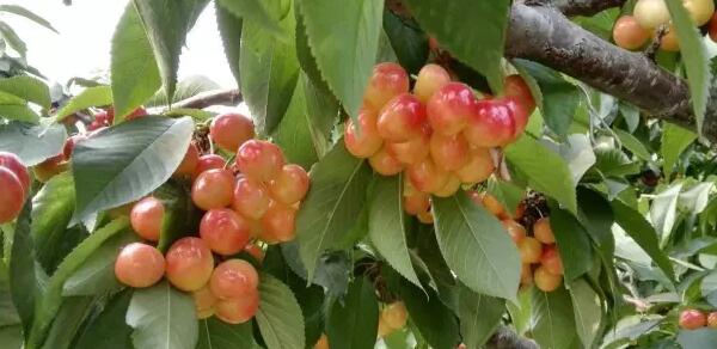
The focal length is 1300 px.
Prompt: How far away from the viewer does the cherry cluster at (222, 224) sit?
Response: 55.4cm

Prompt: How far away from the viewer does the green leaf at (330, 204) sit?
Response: 56.2cm

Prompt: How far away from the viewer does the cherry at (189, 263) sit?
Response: 54.6cm

